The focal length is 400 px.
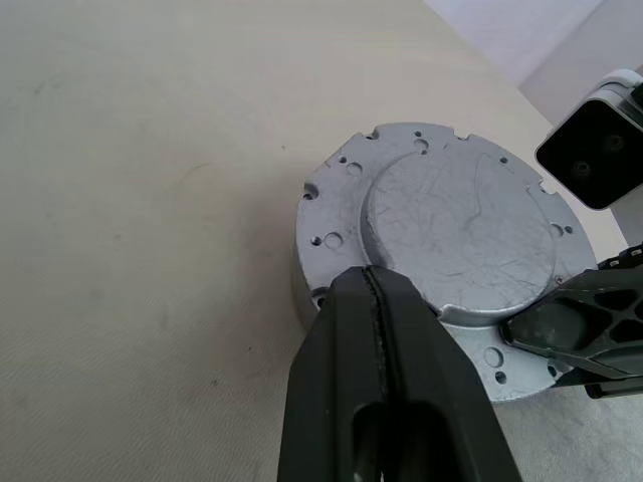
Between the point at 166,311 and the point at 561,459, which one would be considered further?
the point at 561,459

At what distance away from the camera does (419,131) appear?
148 millimetres

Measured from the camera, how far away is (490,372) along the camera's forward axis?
0.338 feet

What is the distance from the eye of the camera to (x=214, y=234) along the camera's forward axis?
0.139 metres

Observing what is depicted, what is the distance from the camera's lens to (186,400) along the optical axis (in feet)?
0.338

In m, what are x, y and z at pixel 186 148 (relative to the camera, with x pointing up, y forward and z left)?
(0.038, 0.158, 0.054)

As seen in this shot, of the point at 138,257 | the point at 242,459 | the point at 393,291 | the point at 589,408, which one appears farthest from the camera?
the point at 589,408

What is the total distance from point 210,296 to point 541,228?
106 mm

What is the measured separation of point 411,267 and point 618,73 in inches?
4.78

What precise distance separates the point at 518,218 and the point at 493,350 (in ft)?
0.142

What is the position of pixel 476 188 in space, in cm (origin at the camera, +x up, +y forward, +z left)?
(1.7, 12.7, -5.0)

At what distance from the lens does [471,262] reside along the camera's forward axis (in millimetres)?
112

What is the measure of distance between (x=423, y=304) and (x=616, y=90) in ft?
0.436

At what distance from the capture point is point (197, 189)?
5.84 inches

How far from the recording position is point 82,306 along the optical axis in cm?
10.7

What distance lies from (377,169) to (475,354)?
6.4 centimetres

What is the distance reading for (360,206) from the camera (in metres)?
0.119

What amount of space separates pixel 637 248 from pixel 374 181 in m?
0.102

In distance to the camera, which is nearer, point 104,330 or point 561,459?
point 104,330

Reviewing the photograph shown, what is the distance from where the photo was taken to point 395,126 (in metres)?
0.148

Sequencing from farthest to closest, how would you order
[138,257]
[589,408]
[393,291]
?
1. [589,408]
2. [138,257]
3. [393,291]

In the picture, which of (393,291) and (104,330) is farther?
(104,330)

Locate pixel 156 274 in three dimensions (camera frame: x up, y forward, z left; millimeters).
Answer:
(-10, 121, 51)
